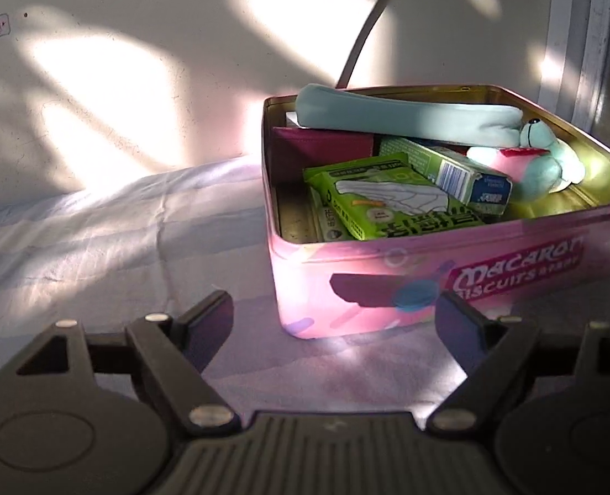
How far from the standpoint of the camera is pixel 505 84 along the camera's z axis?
0.547 metres

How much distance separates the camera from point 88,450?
5.2cm

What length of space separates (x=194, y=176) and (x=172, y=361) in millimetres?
399

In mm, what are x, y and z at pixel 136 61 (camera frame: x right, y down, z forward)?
(-188, -197, 391)

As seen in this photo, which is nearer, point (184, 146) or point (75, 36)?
point (75, 36)

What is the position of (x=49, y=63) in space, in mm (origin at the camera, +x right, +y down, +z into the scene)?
(-286, -191, 357)

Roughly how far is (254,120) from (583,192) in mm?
380

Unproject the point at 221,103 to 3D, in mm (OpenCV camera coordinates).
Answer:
(-99, -165, 451)

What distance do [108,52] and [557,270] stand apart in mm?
468

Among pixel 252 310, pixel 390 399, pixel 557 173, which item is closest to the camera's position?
pixel 390 399

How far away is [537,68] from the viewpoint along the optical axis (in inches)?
21.52

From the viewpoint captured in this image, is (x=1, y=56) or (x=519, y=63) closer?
(x=1, y=56)

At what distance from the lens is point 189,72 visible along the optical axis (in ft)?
1.367

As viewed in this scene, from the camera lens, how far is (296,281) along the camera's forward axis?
0.228 m

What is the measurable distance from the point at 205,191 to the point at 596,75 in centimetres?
60.0

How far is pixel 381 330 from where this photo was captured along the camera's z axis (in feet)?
0.838

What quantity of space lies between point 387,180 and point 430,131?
0.086m

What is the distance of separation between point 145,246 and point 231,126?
7.85 inches

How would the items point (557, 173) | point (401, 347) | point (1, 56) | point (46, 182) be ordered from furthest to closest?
point (46, 182) → point (1, 56) → point (557, 173) → point (401, 347)

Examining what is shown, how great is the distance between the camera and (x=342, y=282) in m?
0.228

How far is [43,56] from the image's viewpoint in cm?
35.0

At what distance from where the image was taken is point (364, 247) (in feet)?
0.708

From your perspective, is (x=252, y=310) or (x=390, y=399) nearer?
(x=390, y=399)
